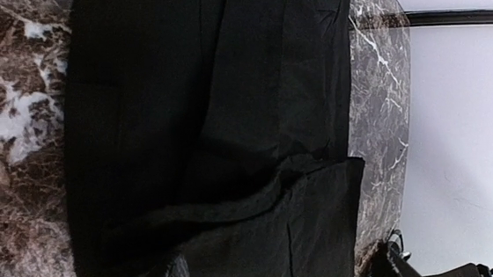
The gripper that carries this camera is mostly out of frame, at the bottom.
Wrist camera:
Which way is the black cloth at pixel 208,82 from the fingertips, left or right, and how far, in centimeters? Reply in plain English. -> The lateral offset of the black cloth at pixel 208,82 from the gripper fingertips is 3.6 centimeters left.
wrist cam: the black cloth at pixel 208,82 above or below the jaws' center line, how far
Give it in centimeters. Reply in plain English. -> The TCP, moving up or down in the tool frame to center on the black cloth at pixel 208,82, needs to go 3.7 centimeters up.
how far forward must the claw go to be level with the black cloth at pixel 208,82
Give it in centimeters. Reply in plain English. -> The fingertips would draw level with the black cloth at pixel 208,82 after a forward move of 7.7 centimeters.
